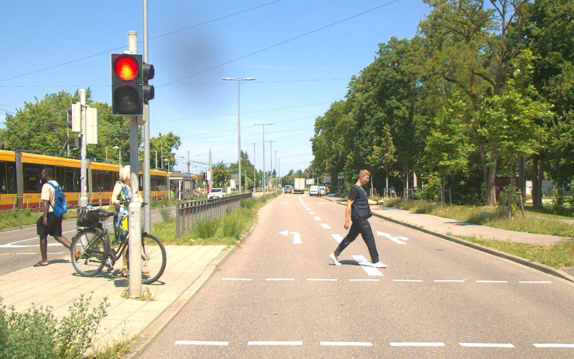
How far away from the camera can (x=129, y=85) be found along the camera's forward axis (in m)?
7.53

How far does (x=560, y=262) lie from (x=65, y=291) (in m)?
8.52

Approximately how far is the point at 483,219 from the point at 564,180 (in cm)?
1149

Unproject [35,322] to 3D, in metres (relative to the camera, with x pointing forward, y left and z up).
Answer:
(4.20, 1.76, -0.95)

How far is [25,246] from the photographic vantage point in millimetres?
16595

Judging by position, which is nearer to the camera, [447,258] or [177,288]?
[177,288]

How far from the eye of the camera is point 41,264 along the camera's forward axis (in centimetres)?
1147

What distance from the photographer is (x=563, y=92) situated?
33508 mm

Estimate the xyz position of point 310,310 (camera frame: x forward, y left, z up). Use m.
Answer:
(7.45, -0.29, -1.56)

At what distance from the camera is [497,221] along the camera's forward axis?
69.2ft

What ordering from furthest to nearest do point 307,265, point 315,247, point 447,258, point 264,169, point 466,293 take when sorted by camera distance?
1. point 264,169
2. point 315,247
3. point 447,258
4. point 307,265
5. point 466,293

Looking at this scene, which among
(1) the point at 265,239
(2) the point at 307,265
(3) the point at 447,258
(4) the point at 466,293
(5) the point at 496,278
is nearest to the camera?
(4) the point at 466,293

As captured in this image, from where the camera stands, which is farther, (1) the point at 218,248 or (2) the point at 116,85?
(1) the point at 218,248

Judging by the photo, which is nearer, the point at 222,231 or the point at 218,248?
the point at 218,248

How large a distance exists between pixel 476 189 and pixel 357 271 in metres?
33.4

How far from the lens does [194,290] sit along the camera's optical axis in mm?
8435

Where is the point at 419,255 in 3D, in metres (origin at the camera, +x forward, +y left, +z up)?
(13.27, -2.97, -1.62)

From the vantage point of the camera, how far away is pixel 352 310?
7275 millimetres

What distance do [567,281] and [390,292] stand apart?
3.21 meters

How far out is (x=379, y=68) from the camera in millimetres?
62335

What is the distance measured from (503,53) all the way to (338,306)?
3122 cm

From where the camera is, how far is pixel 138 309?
7.03m

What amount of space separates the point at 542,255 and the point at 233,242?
706 centimetres
